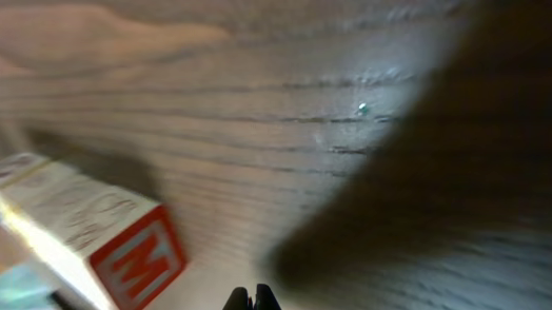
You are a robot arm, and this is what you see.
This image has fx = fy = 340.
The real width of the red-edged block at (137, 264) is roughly 0.027 meters.
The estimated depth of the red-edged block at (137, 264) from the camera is 0.108 meters.
